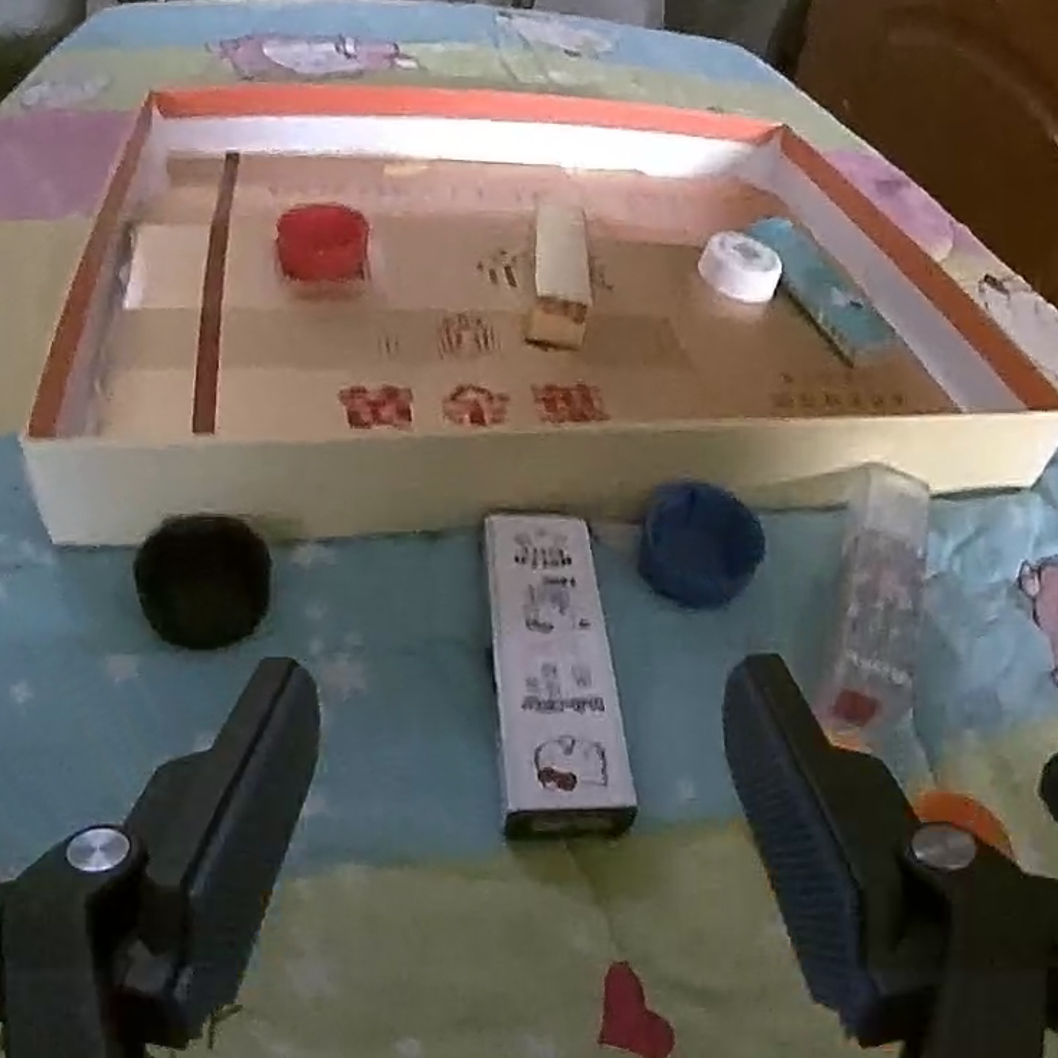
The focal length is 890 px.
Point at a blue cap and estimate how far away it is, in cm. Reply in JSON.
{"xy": [700, 540], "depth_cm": 21.3}
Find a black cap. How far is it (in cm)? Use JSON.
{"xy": [205, 572], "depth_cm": 18.0}
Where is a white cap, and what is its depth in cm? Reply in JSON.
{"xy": [740, 267], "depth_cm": 30.9}
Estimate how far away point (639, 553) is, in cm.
21.3
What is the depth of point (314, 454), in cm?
18.5
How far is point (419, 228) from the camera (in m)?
0.314
